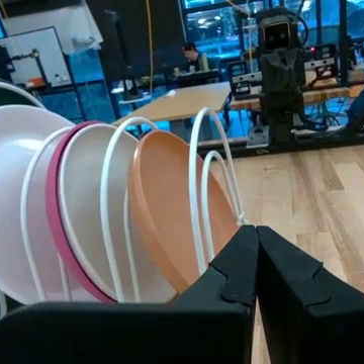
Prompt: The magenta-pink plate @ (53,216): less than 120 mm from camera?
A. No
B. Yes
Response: A

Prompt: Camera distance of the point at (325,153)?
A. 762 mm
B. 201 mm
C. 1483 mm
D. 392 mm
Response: A

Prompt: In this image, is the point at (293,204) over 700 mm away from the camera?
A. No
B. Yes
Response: A

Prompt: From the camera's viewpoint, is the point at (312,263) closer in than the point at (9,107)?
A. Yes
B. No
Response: A

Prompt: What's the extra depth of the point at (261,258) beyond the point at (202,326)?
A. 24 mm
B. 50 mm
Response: B

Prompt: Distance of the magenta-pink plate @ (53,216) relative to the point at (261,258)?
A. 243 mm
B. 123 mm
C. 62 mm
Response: A

